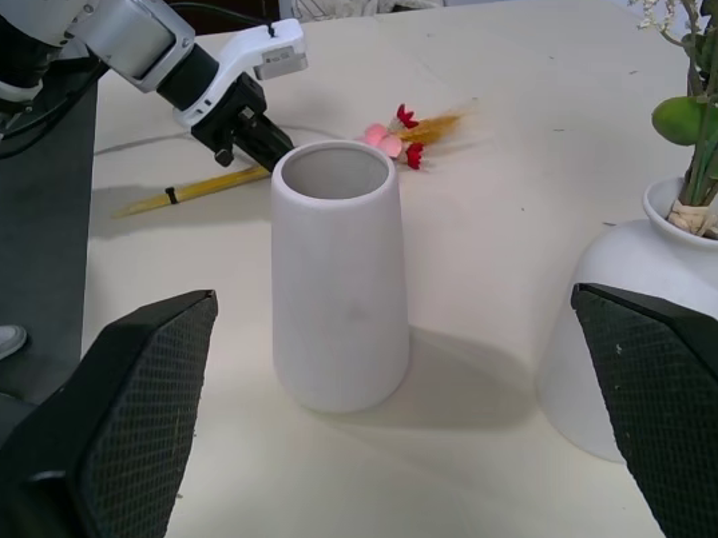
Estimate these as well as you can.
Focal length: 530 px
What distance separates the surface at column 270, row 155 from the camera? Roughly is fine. 42 cm
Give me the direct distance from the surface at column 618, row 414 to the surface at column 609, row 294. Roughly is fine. 2 cm
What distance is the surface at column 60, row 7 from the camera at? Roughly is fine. 31 cm
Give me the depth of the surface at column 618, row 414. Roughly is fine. 9 cm
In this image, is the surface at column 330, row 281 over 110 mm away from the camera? yep
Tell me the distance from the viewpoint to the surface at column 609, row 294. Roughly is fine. 9 cm
